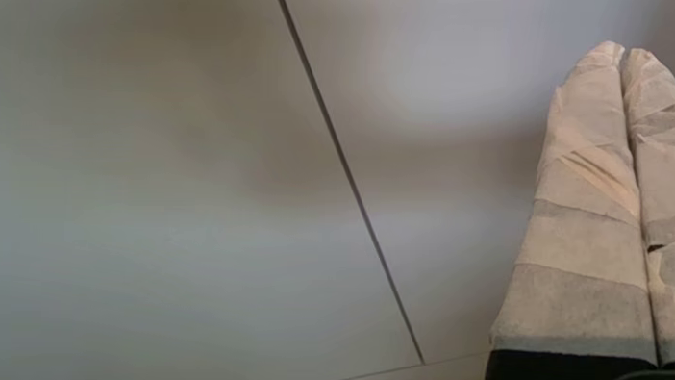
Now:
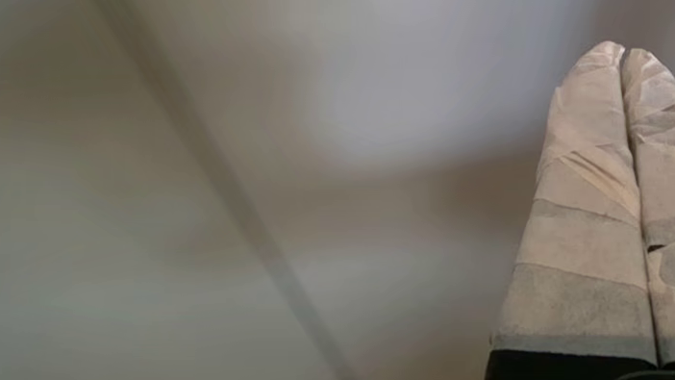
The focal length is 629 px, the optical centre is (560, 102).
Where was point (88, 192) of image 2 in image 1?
[209, 117]
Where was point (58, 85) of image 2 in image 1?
[198, 14]
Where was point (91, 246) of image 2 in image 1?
[204, 168]
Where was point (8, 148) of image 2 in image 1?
[151, 68]
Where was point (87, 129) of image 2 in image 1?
[216, 58]
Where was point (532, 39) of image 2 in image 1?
[617, 12]
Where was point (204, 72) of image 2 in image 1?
[321, 15]
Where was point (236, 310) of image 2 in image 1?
[317, 245]
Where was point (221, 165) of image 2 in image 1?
[323, 105]
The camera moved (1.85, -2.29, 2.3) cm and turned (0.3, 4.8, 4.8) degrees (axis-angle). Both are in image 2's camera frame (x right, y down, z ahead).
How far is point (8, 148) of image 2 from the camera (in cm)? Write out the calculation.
In image 1: (151, 68)
Lens distortion: small
Without the rotation = (151, 68) rotated by (-0.3, -4.8, -4.8) degrees = (70, 108)
Disparity in x = 70 - 8 = 62 px
Pixels from centre = 70 - 560 = -490 px
Depth = (focal length · move right - pixels from centre · move ahead) / disparity = (629 · 1.85 - (-490) · 2.3) / 62 = (1163.65 - (-1127)) / 62 = 2290.65 / 62 = 36.9 cm
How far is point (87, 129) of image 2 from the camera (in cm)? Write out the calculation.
In image 1: (216, 58)
Lens distortion: small
Without the rotation = (216, 58) rotated by (-0.3, -4.8, -4.8) degrees = (142, 92)
Disparity in x = 142 - 87 = 55 px
Pixels from centre = 142 - 560 = -418 px
Depth = (focal length · move right - pixels from centre · move ahead) / disparity = (629 · 1.85 - (-418) · 2.3) / 55 = (1163.65 - (-961.4)) / 55 = 2125.05 / 55 = 38.6 cm
